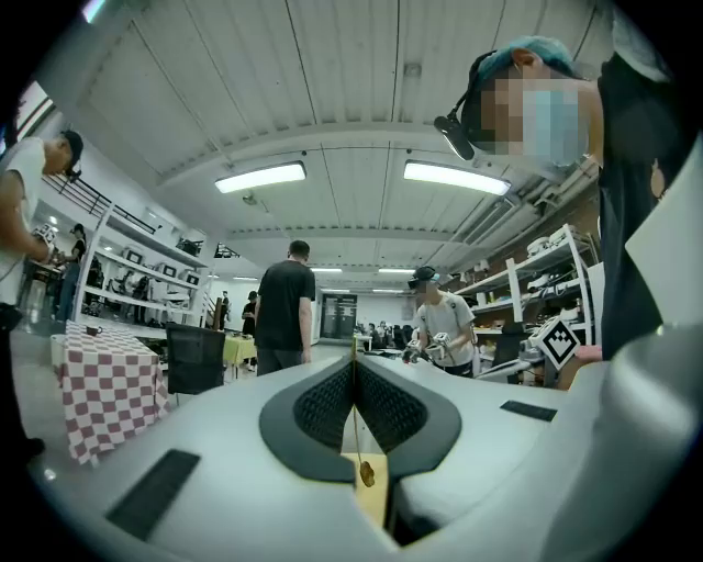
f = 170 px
the spot at (349, 176) depth value:
2.0 m
Euclidean distance the spot at (234, 360) to the spot at (412, 254):
4.6 m
viewer distance to the spot at (414, 149):
1.5 m
depth of the spot at (450, 168):
1.3 m
extra depth of the spot at (412, 254) over the spot at (234, 360):
2.1 m
range the spot at (386, 203) to the spot at (414, 149):
1.0 m
the spot at (215, 200) to the spot at (349, 176) dist:
2.4 m
